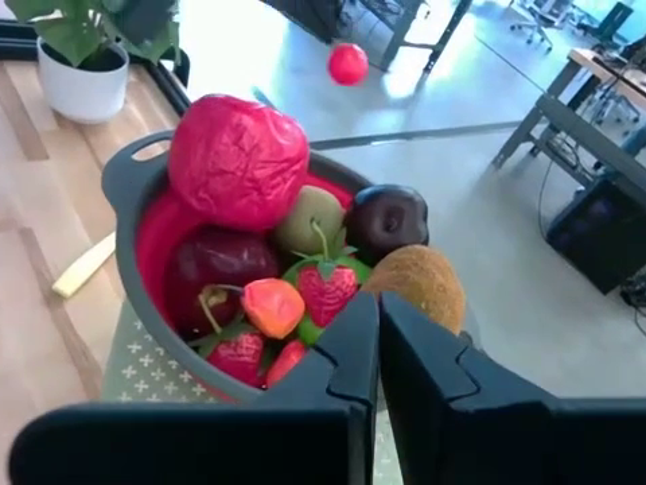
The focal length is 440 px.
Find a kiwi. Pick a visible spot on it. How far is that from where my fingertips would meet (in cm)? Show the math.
Where the fingertips would meet: pixel (387, 314), depth: about 10.9 cm
Kiwi: pixel (415, 274), depth: about 22.3 cm
Forward = object depth - fingertip depth = 22.3 - 10.9 = 11.4 cm
Right of the fingertips: about 2.5 cm
Down from the fingertips: about -0.1 cm
Distance = sqrt(forward^2 + right^2 + down^2) = sqrt(11.4^2 + 2.5^2 + (-0.1)^2) = 11.7 cm
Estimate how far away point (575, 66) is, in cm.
242.2
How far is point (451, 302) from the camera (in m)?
0.230
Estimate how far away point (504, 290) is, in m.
2.137
